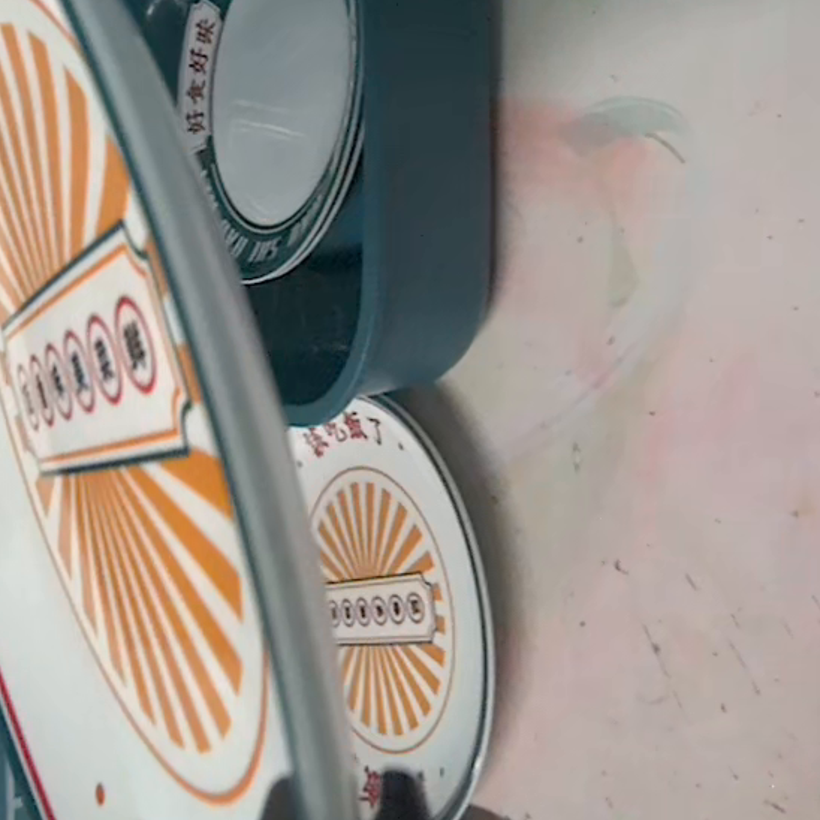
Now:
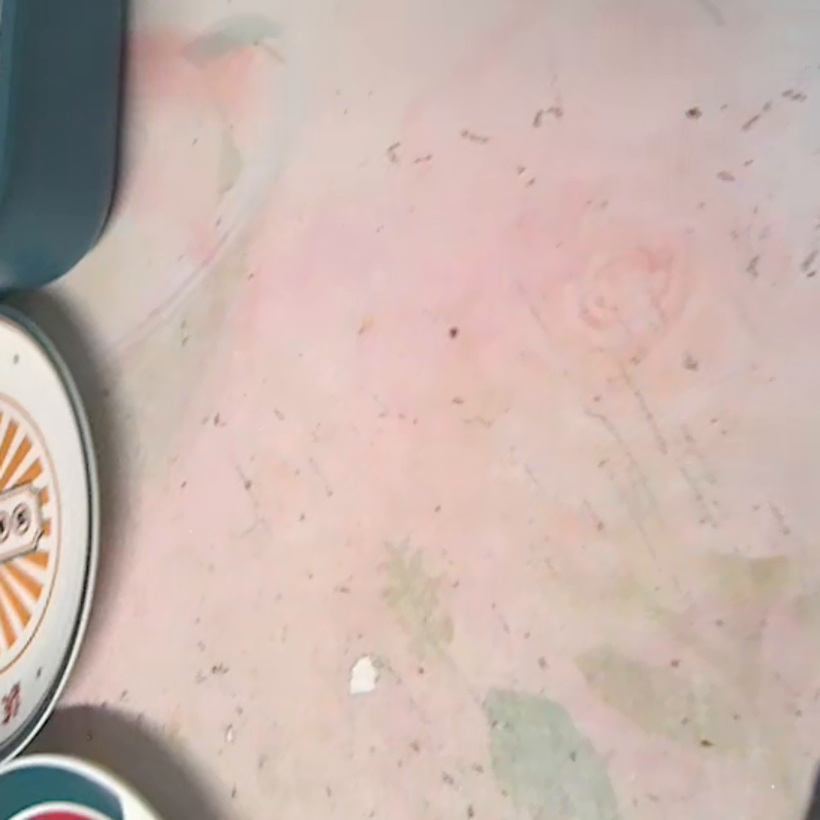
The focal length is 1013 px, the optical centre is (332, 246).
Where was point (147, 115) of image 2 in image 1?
[523, 201]
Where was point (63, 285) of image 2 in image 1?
[446, 380]
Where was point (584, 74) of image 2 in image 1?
out of view
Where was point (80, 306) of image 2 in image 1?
[462, 401]
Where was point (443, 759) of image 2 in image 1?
out of view
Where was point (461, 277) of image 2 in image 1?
out of view
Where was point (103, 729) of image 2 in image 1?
out of view
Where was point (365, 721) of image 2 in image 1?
out of view
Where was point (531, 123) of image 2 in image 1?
out of view
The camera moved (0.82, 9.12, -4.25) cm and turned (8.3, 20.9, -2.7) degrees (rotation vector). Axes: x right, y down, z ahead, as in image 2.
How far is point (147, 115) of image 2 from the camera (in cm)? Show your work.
In image 1: (523, 201)
Lens distortion: small, but non-square pixels can throw off triangulation
Depth ≈ 42.2 cm
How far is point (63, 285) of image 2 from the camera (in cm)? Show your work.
In image 1: (446, 380)
Lens distortion: small, but non-square pixels can throw off triangulation
Depth ≈ 43.9 cm
